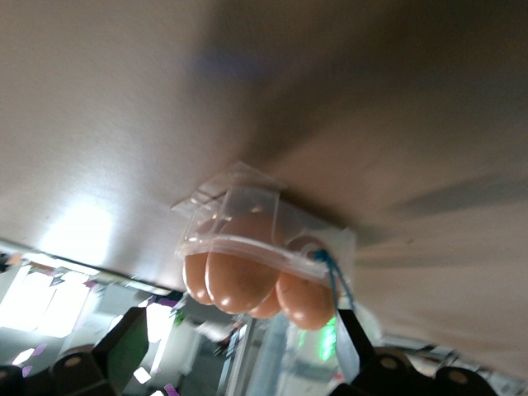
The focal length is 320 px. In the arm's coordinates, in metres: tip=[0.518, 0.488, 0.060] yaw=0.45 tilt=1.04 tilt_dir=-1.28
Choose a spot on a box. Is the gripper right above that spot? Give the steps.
Box: at (247, 239)
Spot straight below the gripper: (249, 298)
Error right in the picture ≈ -0.007 m
Error up in the picture ≈ 0.015 m
Picture right, in the arm's axes = (cos(yaw), sin(yaw)) = (cos(0.45), sin(0.45)) = (0.900, 0.435)
Picture up, in the arm's axes = (-sin(yaw), cos(yaw)) = (-0.435, 0.900)
Move = error right × picture right + error up × picture up = -0.007 × (0.900, 0.435) + 0.015 × (-0.435, 0.900) = (-0.013, 0.010) m
Target = tip + move = (0.518, 0.488) + (-0.013, 0.010) = (0.505, 0.498) m
Length of the move = √((-0.013)² + 0.010²) = 0.016 m
Lined up (within 0.02 m)? 0.016 < 0.02, so yes
